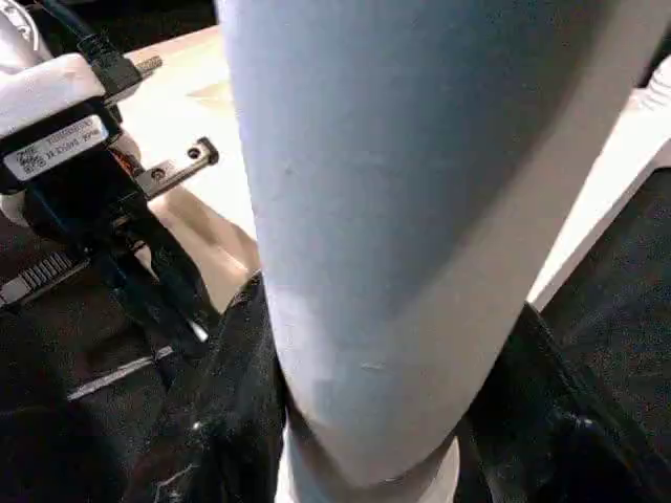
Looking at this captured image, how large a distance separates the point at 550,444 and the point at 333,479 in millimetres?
44

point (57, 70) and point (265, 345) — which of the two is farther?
point (57, 70)

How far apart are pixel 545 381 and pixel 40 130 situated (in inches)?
8.37

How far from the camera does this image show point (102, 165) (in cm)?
21.4

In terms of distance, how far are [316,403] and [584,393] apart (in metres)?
0.04

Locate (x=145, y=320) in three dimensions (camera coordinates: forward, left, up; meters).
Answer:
(0.223, 0.104, -0.036)

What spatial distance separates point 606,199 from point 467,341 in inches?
10.78

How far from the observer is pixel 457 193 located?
46 millimetres

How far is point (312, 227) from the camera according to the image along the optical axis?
51mm

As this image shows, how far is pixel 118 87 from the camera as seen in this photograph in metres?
0.19

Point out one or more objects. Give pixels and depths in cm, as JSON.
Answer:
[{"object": "tube", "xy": [388, 210], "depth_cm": 4.7}]

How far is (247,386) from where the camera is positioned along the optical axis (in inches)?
2.53

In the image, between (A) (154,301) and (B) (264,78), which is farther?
(A) (154,301)

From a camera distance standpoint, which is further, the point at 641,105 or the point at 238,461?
the point at 641,105

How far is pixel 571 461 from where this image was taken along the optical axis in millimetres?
60

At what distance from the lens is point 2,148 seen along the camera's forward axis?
0.17 m

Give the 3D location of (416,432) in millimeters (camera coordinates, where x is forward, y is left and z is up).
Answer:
(73, -14, -32)

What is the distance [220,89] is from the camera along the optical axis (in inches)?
18.27
